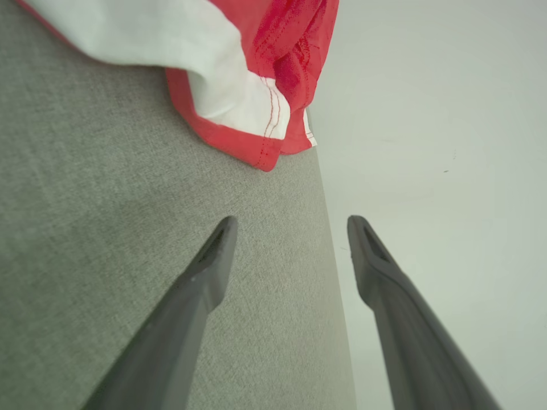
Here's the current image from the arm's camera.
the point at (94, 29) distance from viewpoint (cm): 7.9
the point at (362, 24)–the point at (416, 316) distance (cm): 56.7
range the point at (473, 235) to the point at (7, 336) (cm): 72.4
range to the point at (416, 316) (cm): 6.4
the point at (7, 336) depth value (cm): 8.1
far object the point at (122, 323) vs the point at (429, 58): point at (429, 58)
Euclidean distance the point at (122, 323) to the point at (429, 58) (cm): 59.5
